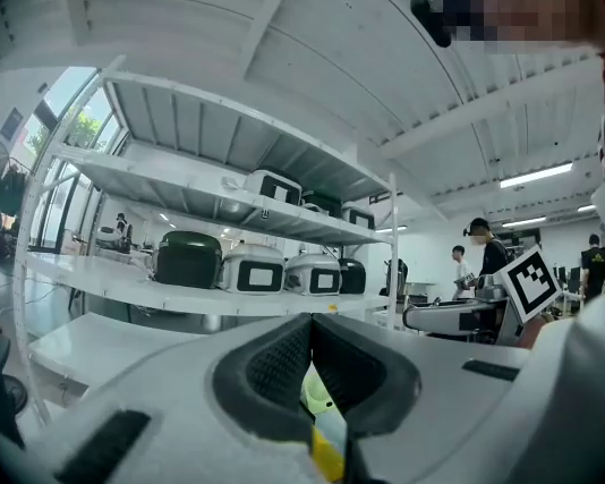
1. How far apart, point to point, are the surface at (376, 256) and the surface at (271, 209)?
4.58 m
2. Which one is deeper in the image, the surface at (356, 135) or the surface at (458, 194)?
the surface at (458, 194)
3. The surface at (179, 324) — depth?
1.85 m
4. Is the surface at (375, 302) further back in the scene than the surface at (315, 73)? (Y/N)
N
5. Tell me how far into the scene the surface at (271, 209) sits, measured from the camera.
0.68 m
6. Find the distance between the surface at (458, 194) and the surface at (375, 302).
3.29 m
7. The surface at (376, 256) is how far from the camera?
4.63 m
